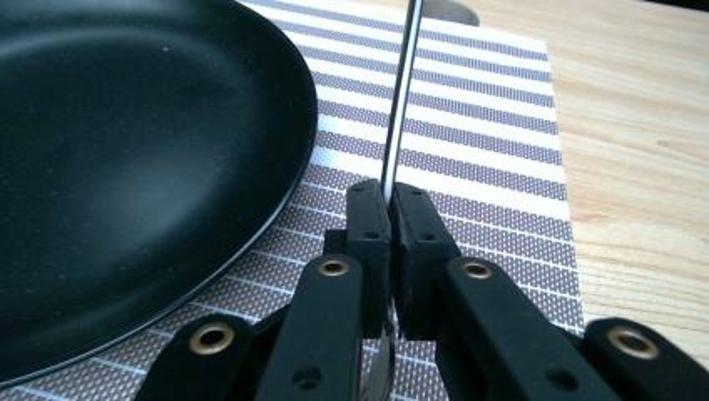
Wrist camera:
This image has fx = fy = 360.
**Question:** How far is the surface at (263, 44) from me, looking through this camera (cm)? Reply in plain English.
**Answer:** The estimated depth of the surface at (263, 44) from the camera is 18.5 cm.

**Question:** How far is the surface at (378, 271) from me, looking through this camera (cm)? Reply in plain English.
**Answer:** The estimated depth of the surface at (378, 271) from the camera is 7.7 cm.

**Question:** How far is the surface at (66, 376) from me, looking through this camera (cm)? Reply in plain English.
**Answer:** The estimated depth of the surface at (66, 376) from the camera is 11.6 cm.

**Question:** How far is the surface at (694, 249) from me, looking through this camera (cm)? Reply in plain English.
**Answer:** The estimated depth of the surface at (694, 249) from the camera is 16.3 cm.

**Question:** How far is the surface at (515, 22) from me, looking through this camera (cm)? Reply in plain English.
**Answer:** The estimated depth of the surface at (515, 22) from the camera is 26.3 cm.

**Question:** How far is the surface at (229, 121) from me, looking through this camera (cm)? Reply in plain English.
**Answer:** The estimated depth of the surface at (229, 121) from the camera is 17.2 cm.

